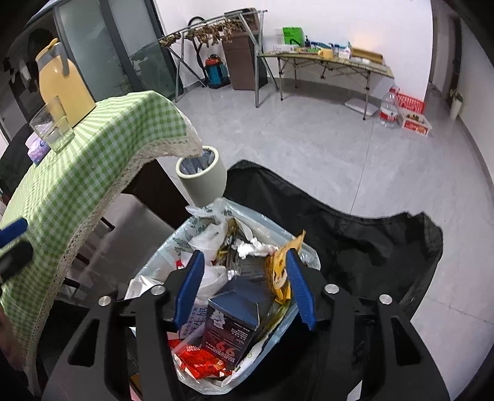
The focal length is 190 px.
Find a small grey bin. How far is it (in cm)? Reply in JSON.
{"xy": [203, 178], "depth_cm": 79.1}
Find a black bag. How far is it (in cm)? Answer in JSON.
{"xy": [354, 234], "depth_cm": 28.8}
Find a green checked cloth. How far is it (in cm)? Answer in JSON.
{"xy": [92, 160], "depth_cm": 19.7}
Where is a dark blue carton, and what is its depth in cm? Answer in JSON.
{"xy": [235, 320], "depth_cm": 17.1}
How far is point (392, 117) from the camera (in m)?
1.110
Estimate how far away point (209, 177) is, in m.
0.802
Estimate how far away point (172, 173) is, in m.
1.265
